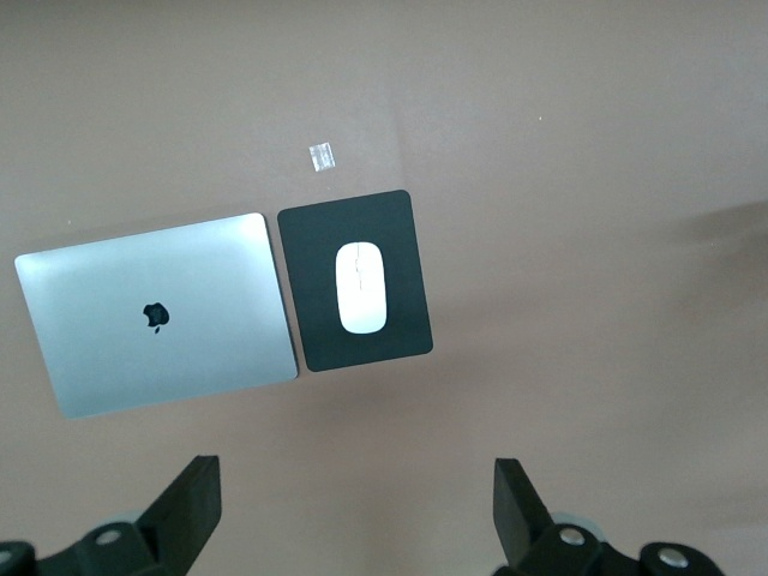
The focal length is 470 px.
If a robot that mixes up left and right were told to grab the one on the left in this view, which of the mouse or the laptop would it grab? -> The mouse
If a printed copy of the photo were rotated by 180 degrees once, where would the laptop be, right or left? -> Right
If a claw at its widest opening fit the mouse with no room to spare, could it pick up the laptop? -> No
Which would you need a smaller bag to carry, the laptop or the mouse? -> The mouse
